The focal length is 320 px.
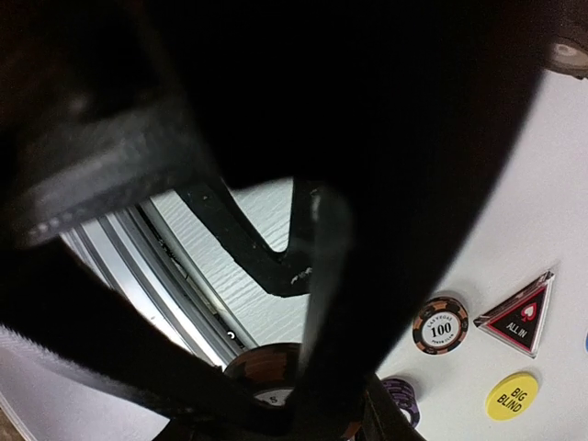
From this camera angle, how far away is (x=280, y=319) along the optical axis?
0.718 feet

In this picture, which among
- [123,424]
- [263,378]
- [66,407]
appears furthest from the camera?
[66,407]

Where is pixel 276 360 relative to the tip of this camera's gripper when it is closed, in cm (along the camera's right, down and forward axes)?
(-0.2, -1.9, -2.3)

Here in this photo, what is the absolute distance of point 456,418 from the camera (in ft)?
0.675

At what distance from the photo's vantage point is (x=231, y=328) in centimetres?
22.7

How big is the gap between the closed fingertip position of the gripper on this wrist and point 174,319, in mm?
157

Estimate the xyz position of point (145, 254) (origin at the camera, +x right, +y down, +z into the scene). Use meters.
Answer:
(-0.107, 0.025, 0.222)

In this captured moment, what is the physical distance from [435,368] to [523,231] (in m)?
0.119

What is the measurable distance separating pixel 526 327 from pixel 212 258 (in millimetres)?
240

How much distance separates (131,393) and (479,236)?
21.0 centimetres

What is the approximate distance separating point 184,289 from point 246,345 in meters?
0.064

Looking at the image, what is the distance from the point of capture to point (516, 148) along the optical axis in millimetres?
169

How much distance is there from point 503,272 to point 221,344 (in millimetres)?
212

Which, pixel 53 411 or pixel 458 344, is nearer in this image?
pixel 458 344

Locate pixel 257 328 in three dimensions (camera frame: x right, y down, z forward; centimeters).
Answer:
(-2.2, 7.9, 22.4)

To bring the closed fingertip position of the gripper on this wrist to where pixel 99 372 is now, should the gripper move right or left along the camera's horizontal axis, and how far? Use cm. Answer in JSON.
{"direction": "left", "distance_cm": 2.3}

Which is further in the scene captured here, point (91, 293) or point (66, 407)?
point (66, 407)

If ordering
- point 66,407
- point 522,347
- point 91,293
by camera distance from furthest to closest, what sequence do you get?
point 66,407, point 522,347, point 91,293

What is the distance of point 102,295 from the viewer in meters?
0.039

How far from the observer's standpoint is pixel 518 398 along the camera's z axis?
188mm

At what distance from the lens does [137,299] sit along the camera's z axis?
227 mm

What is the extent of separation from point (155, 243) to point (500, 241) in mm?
248

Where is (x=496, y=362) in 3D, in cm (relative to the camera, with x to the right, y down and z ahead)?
(16.3, 11.0, 19.3)

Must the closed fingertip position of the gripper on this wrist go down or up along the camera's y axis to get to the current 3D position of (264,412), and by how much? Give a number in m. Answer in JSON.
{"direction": "up", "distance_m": 0.016}

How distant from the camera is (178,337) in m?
0.225

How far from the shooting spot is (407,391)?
0.198 metres

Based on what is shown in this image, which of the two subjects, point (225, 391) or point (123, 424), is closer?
point (225, 391)
